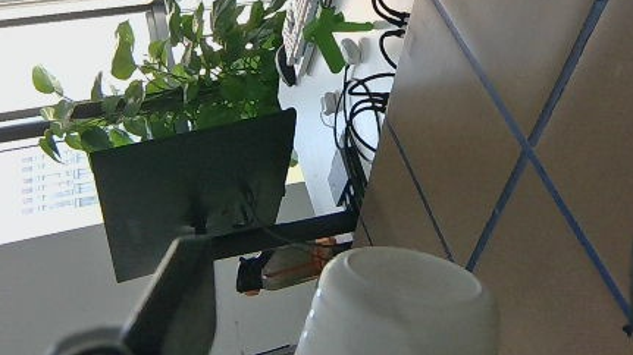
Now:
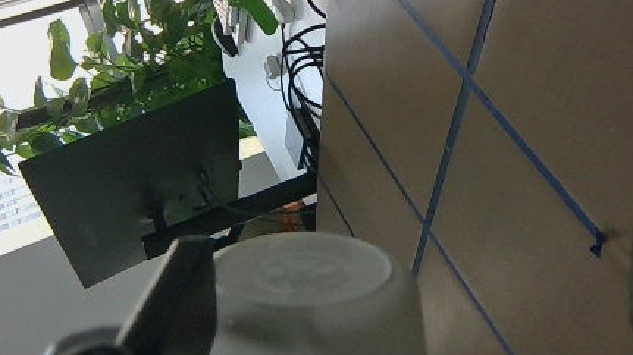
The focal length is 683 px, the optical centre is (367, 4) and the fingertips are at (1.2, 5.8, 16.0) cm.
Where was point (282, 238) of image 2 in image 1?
[391, 251]
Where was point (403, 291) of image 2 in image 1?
[489, 305]
